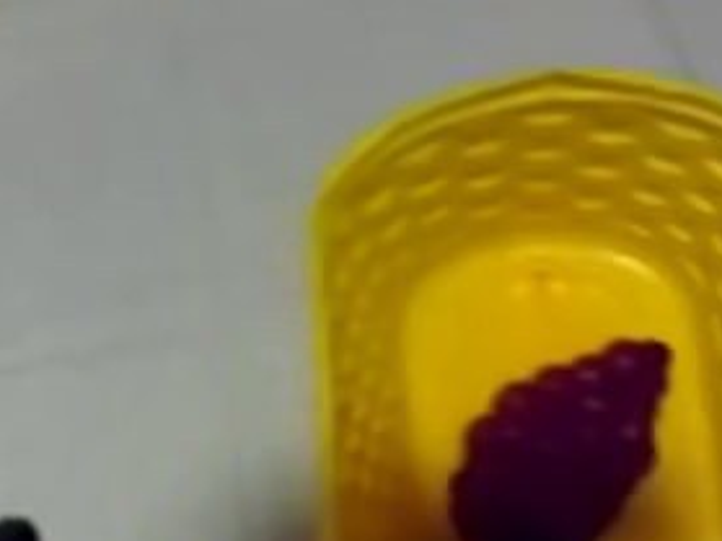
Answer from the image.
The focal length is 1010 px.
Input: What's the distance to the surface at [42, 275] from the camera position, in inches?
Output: 17.5 in
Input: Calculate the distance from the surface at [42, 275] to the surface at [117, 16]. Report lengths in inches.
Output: 5.7 in
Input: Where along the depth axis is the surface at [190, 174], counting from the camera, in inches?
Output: 18.0 in
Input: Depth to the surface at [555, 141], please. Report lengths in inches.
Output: 14.7 in
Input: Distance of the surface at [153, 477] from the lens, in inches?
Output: 15.9 in
